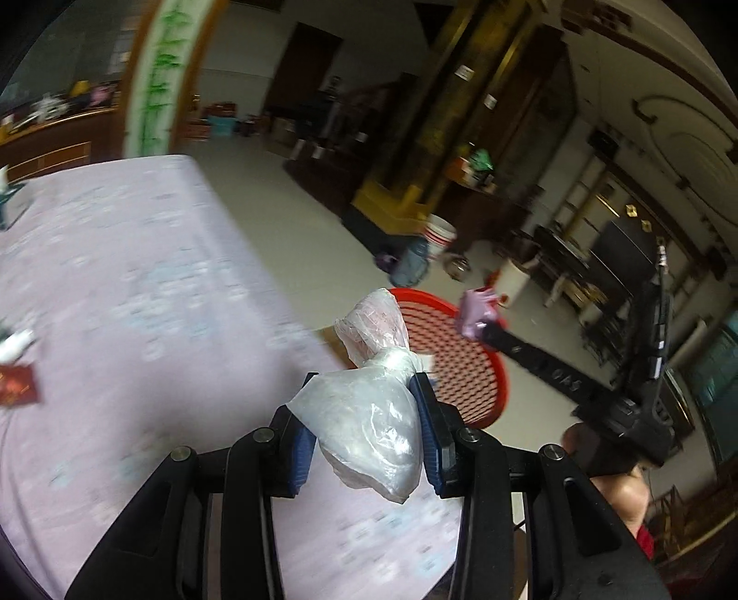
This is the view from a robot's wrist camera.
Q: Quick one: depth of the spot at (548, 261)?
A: 3.209 m
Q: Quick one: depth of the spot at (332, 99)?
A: 2.359 m
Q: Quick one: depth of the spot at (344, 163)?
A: 2.718 m
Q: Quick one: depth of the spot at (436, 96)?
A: 1.486 m
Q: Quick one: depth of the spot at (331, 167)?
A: 2.670 m
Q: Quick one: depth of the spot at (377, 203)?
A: 2.018 m
